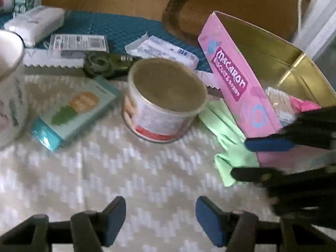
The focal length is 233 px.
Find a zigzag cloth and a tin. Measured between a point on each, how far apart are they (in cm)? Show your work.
Zigzag cloth: pixel (35, 189), depth: about 18.2 cm
Tin: pixel (165, 101), depth: about 22.0 cm
Gap in the image plane: about 14.1 cm
Depth gap = 22.0 - 18.2 = 3.8 cm
Straight-line distance = sqrt(gap in the image plane^2 + depth gap^2) = sqrt(14.1^2 + 3.8^2) = 14.6 cm
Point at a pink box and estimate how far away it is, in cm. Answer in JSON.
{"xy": [239, 87], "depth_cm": 31.3}
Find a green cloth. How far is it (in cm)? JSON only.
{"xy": [223, 149], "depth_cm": 28.3}
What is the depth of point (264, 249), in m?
0.24
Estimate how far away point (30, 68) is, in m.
0.25
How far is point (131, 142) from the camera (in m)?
0.25
